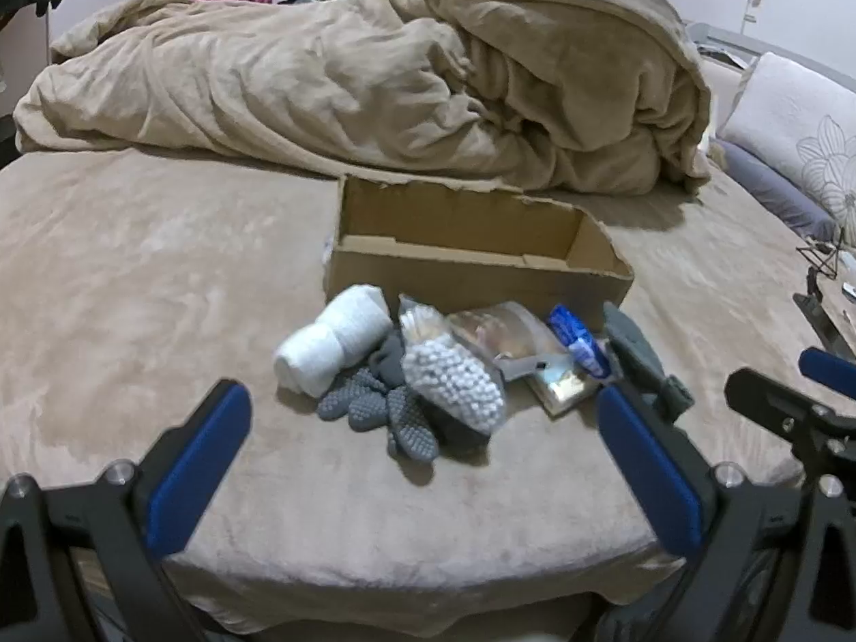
Trimming a strip off just one side edge, which side, left or right, would you crop to cut out the blue packet at x=577, y=336 but keep the grey dotted glove?
right
Sweeping a sheet leftward across the whole view, which ends up covered first: the blue packet at x=577, y=336 or the grey dotted glove?
the blue packet
